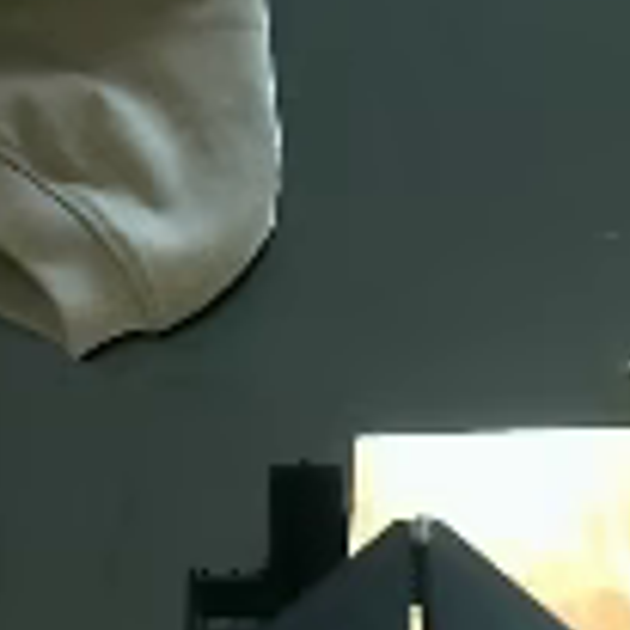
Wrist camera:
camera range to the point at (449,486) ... 42.8 cm
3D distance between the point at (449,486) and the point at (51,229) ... 13.8 cm
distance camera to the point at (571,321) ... 44.3 cm
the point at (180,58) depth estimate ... 44.2 cm
